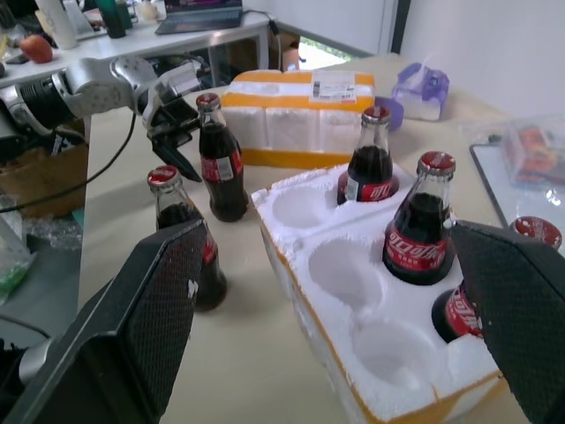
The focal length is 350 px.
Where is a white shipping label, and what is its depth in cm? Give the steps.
Pixel: (332, 86)
Edges: (312, 86), (355, 87)
Size in pixels = sqrt((355 - 312)^2 + (87 - 86)^2) = 43 px
Actual size: about 6.8 cm
Distance = focal length * actual size / size in pixels = 350 * 6.8 / 43 = 55.3 cm
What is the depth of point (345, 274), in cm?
31.0
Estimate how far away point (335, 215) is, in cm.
35.4
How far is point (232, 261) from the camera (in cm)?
43.0
